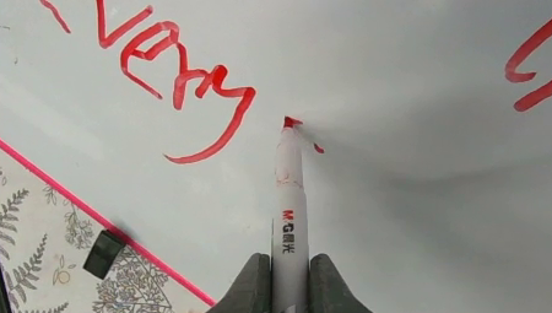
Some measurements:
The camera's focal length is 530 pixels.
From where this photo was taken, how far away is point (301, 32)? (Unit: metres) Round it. Its depth is about 0.16 m.
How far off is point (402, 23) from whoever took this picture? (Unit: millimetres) Depth: 148 mm.
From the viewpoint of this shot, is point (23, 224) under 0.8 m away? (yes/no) Yes
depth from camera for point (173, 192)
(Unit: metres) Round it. The camera is 0.24 m from point (173, 192).
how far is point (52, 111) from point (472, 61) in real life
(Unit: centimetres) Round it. It comes to 19 cm.
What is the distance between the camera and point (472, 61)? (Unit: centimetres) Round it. The camera is 14 cm from point (472, 61).
